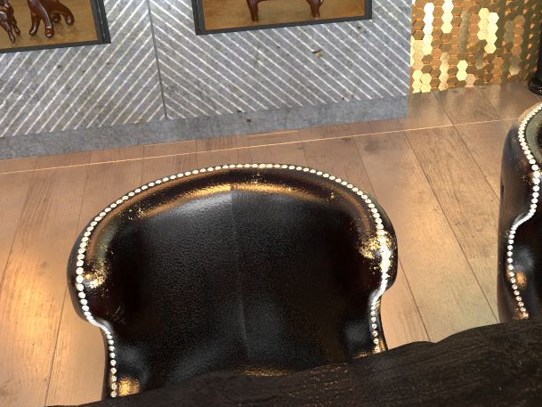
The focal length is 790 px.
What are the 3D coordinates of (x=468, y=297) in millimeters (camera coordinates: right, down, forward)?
(662, 316, 2630)

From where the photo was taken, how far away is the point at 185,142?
362 cm

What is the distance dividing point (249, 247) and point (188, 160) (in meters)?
2.18

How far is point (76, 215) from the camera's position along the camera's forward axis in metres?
3.20

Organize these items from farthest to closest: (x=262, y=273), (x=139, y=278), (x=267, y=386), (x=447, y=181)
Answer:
(x=447, y=181), (x=262, y=273), (x=139, y=278), (x=267, y=386)

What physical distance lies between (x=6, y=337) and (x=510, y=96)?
2509 mm

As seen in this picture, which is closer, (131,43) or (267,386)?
(267,386)

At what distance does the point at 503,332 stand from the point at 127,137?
8.63 ft

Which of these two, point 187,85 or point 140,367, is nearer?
point 140,367

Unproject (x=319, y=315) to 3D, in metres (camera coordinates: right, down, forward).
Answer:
(0.08, 0.19, 1.36)

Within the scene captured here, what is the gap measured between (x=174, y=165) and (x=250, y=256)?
2.15 m

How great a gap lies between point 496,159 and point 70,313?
183 cm

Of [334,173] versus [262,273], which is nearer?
[262,273]

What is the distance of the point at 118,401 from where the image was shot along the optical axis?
3.82ft

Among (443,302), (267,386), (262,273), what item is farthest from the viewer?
(443,302)

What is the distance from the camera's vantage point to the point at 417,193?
3152mm

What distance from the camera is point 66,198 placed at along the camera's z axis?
3300 mm

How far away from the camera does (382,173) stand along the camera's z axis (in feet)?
10.8

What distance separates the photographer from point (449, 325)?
253 centimetres

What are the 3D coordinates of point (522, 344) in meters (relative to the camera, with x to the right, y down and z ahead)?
(0.38, 0.21, 1.19)

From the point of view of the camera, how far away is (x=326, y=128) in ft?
11.9

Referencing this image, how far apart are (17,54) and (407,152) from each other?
1691 millimetres

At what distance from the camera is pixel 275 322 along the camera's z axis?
1.40 meters
